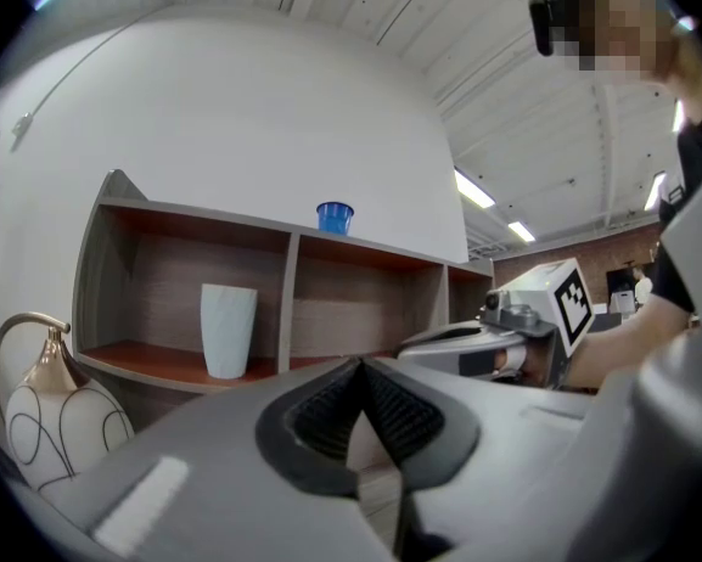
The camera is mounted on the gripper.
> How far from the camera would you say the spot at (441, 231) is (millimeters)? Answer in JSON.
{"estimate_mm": 589}
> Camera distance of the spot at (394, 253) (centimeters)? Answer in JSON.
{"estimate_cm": 31.9}
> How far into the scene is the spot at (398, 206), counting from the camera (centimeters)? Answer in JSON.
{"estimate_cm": 51.5}
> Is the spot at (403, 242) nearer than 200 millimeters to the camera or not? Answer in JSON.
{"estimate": false}
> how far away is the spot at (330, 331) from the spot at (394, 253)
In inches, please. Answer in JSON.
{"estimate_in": 8.2}
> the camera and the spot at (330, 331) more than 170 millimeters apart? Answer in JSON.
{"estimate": true}
